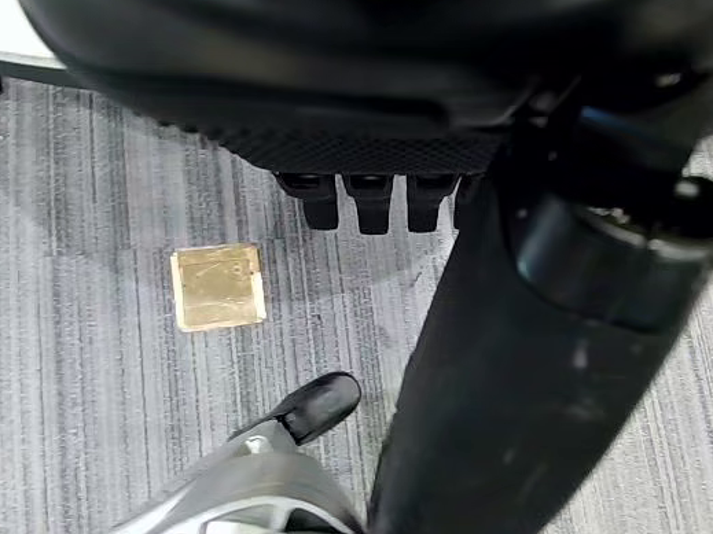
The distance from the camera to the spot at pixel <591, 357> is 0.05 meters.
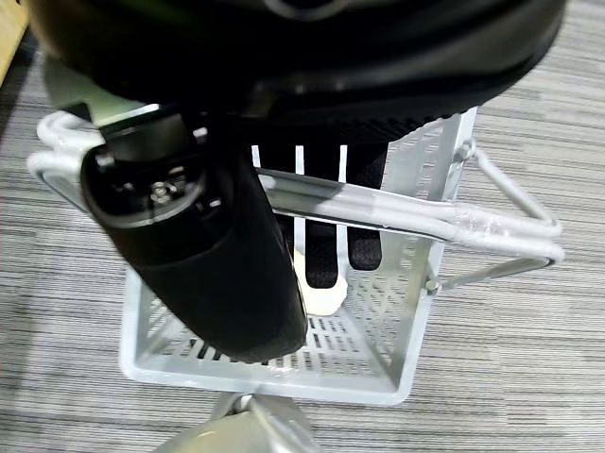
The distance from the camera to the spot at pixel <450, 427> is 0.55 meters.
